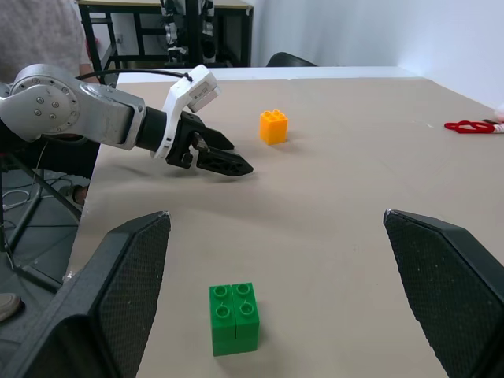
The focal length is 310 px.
Input: Compared to 92mm, is the orange cube near (274, 127) wider?
Output: No.
Input: Length of the green cube near (234, 317) (longest side)? Tell me briefly.
Output: Maybe 47mm.
Input: Grasp planning: width of the green cube near (234, 317)? Tell me briefly.
Output: Somewhere near 30mm.
Input: Give the depth of the orange cube near (274, 127) relative to the camera. Tell me briefly.
Output: That's 455mm.
Input: Give me the depth of the green cube near (234, 317). Tell me briefly.
Output: The depth is 194mm.
Input: What's the 3D distance the orange cube near (274, 127) to the green cube near (234, 317)? Tell me briefly.
Output: approx 315mm
